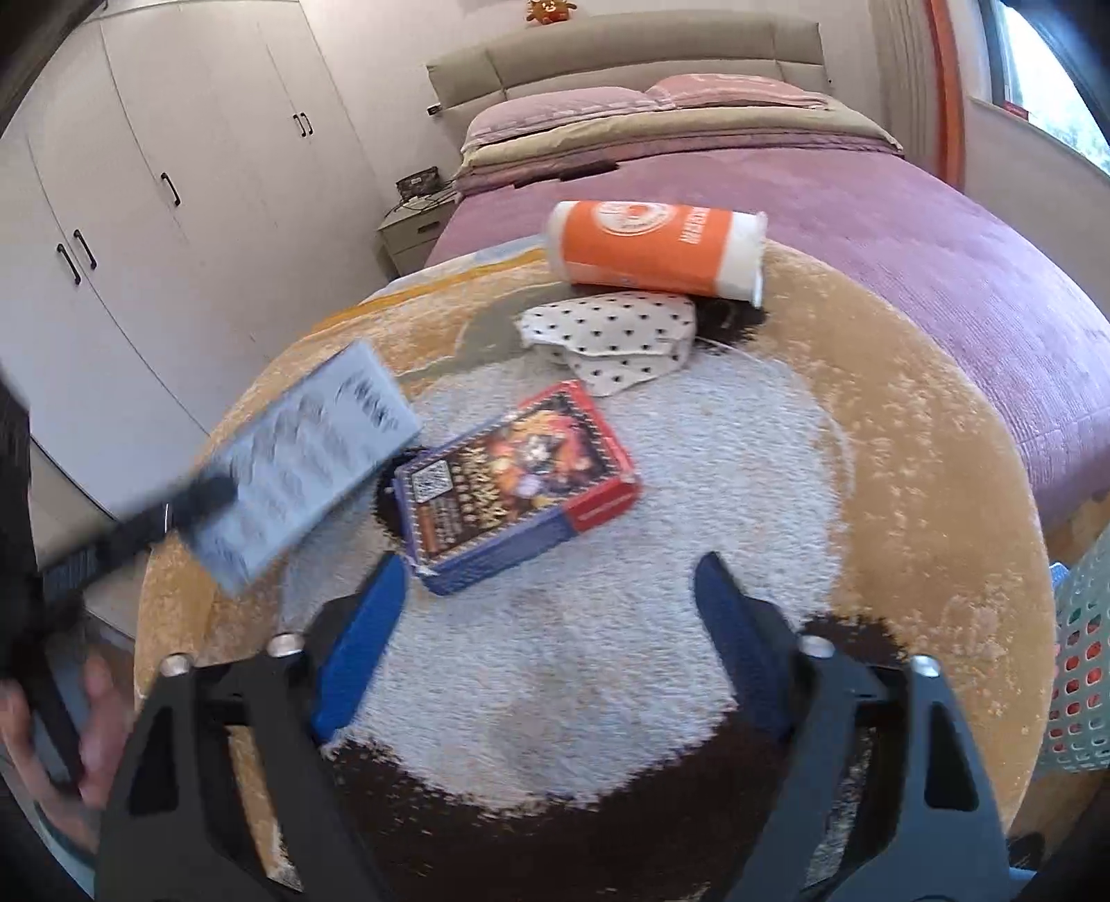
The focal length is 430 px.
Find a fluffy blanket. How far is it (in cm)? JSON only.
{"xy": [902, 452], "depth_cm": 14.3}
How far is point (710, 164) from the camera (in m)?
0.976
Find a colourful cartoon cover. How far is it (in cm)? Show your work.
Location: (517, 478)
Opposite edges: (402, 542), (615, 436)
Apparent span = √((615 - 402)² + (542 - 436)²) = 238 px
True span ≈ 10.1 cm
Depth = focal length × true span / apparent span = 430 × 10.1 / 238 = 18.2 cm
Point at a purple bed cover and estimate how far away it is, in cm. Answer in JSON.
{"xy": [866, 202], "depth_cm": 68.3}
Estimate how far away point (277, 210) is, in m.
1.097
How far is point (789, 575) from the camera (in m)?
0.135
